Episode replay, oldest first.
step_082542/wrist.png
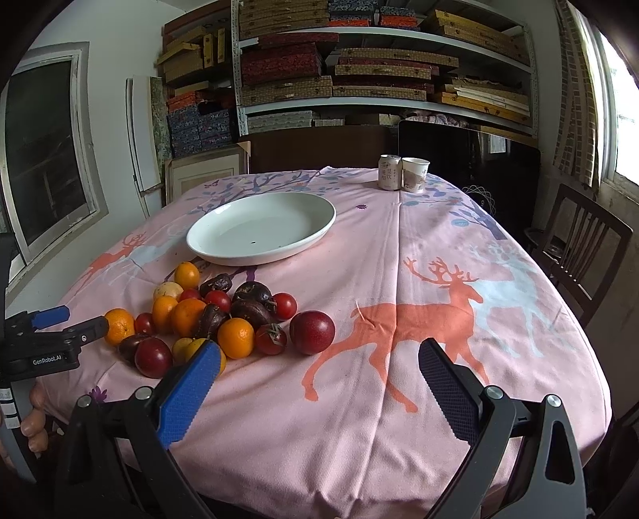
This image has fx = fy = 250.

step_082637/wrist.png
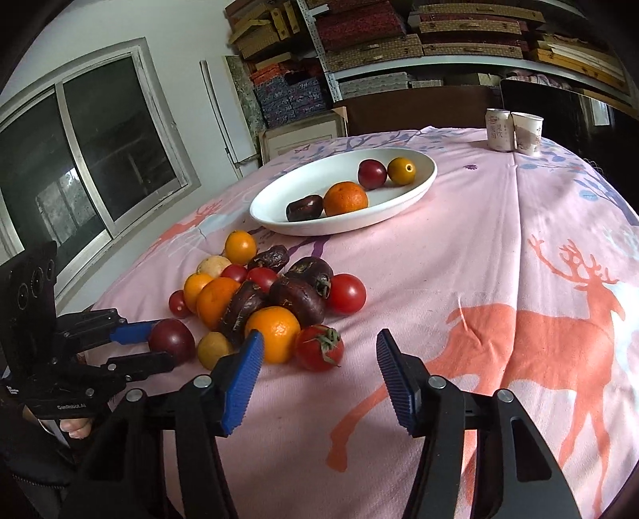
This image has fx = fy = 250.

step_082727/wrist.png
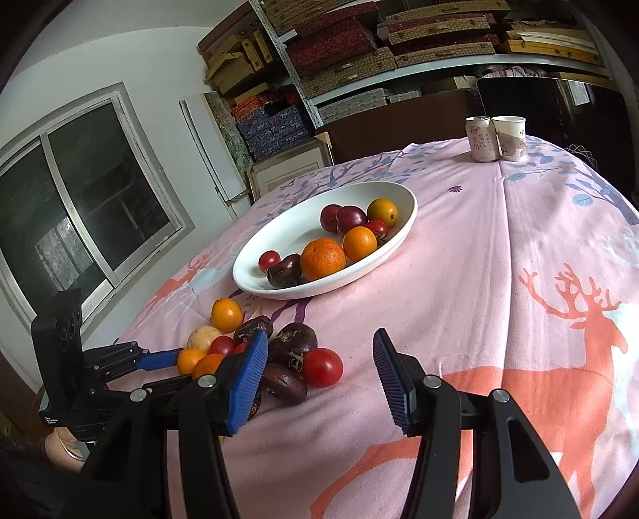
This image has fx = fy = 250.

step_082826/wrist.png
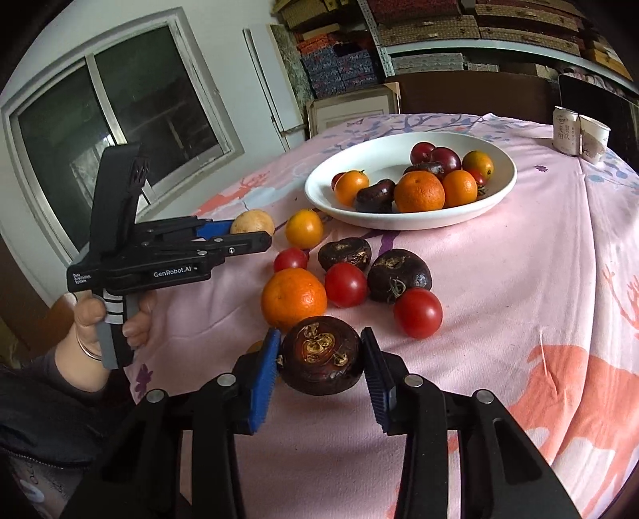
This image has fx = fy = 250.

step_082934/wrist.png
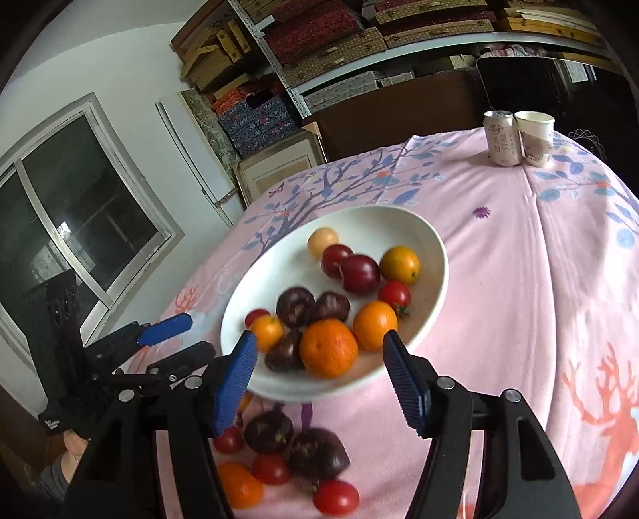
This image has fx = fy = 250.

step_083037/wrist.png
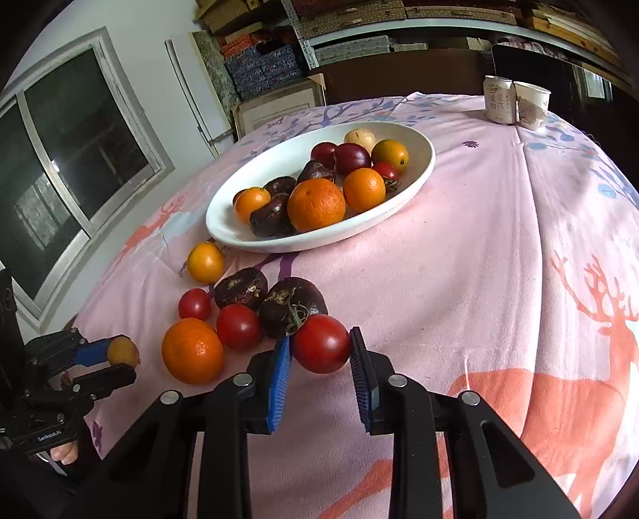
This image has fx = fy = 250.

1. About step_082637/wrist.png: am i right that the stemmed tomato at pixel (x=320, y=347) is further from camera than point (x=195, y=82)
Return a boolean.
false
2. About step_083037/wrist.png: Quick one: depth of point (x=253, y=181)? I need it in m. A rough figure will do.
0.32
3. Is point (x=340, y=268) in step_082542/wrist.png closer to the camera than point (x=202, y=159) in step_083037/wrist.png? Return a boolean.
true
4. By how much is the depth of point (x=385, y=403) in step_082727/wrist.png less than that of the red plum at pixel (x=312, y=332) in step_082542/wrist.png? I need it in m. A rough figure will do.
0.06
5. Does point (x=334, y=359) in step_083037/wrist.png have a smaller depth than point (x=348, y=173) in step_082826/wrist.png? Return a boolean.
true
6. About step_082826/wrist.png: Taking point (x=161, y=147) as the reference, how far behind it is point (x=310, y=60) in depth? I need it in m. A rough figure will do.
0.18
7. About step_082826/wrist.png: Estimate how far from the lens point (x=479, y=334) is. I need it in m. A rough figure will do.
0.12
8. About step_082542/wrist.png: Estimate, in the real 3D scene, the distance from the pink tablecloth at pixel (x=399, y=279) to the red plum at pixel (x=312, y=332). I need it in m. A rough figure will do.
0.15
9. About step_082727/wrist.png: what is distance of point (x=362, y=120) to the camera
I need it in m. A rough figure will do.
1.12
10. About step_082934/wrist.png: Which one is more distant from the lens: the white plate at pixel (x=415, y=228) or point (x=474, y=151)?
point (x=474, y=151)
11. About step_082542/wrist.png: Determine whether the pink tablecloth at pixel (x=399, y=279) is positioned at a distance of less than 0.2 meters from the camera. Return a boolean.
false
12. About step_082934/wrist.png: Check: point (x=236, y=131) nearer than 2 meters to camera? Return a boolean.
true
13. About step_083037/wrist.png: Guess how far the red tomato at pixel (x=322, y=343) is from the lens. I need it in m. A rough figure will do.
0.11
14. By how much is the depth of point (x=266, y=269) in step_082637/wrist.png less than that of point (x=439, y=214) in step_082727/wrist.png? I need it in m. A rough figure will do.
0.09
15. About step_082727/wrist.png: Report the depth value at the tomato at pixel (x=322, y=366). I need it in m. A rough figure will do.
0.15
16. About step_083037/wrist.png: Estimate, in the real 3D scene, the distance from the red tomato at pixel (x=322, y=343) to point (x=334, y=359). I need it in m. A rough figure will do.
0.01
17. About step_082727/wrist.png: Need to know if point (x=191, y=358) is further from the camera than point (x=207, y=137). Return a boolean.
false
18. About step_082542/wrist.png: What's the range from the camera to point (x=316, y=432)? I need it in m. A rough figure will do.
0.14
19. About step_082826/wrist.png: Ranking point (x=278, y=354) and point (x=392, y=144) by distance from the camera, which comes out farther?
point (x=392, y=144)
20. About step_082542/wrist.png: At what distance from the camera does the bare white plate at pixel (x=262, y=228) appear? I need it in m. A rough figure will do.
0.43
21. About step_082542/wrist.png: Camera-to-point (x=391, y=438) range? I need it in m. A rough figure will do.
0.14
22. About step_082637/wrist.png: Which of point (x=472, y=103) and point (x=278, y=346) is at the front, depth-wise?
point (x=278, y=346)
